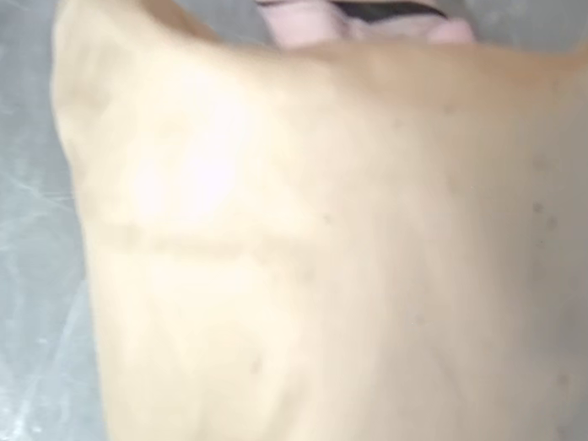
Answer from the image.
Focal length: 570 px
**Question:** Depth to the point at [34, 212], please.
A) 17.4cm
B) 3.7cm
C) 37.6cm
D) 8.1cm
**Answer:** A) 17.4cm

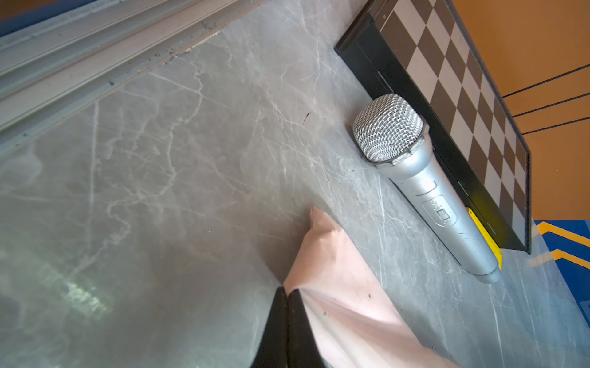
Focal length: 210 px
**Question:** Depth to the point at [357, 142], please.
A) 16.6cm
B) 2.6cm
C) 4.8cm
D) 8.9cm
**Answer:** A) 16.6cm

